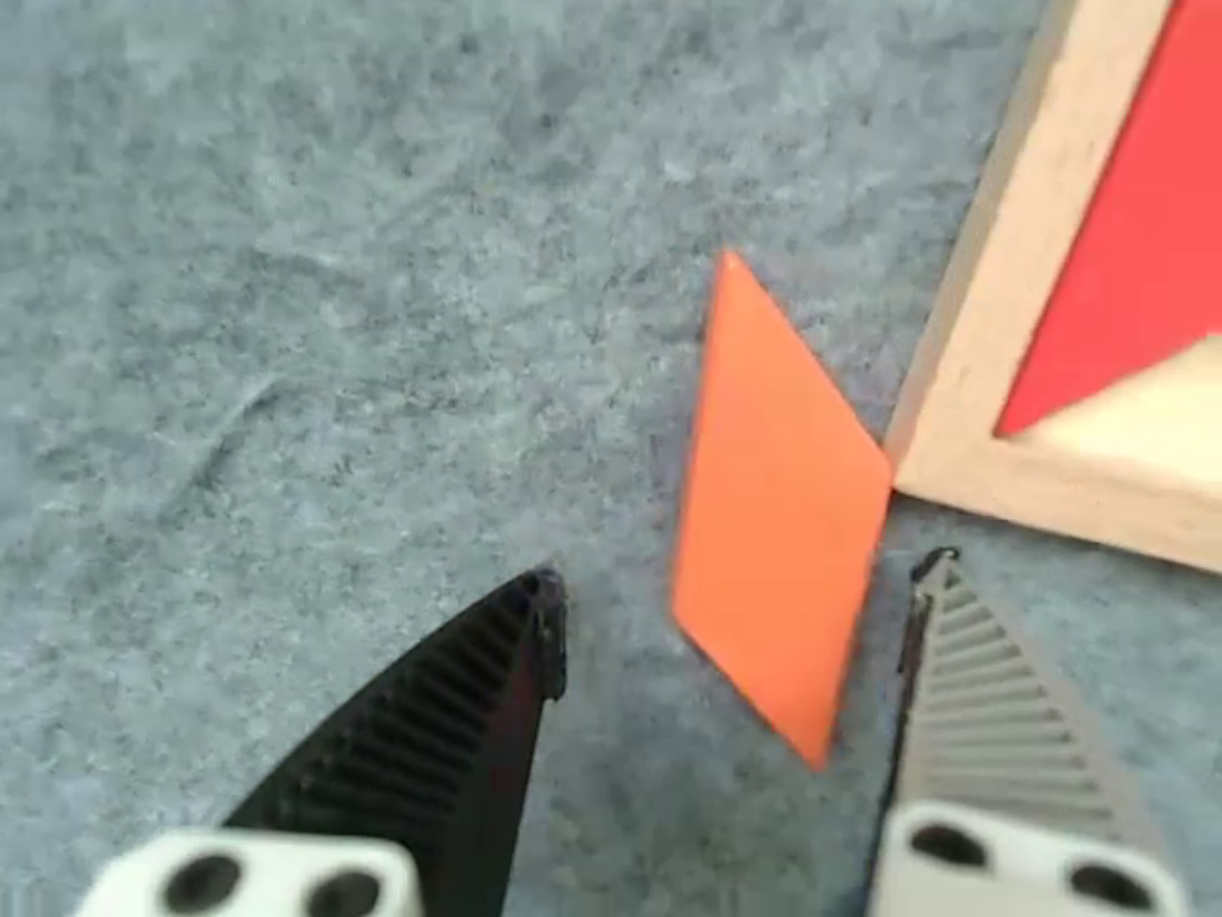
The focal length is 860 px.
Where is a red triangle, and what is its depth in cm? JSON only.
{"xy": [1135, 300], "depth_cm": 10.0}
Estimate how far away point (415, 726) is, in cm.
9.4
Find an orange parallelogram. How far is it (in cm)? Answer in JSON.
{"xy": [787, 476], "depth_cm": 11.0}
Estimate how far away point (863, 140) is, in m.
0.105
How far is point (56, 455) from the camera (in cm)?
12.4
